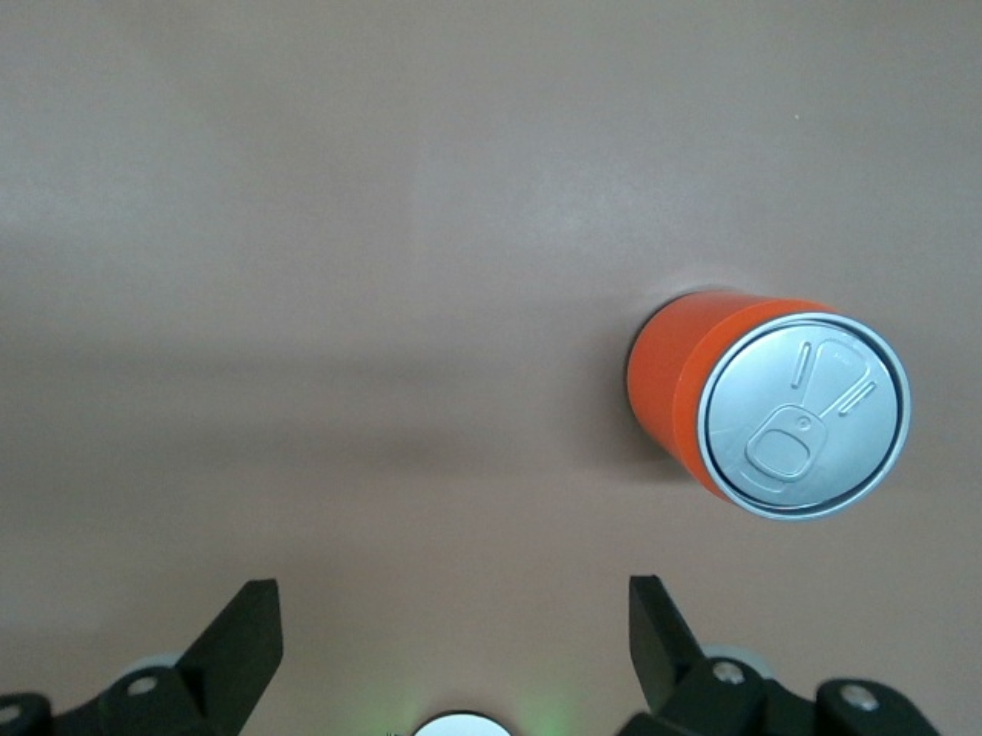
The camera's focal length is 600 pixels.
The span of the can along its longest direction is 24.5cm.
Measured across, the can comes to 16.2cm.
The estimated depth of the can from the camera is 44.6cm.
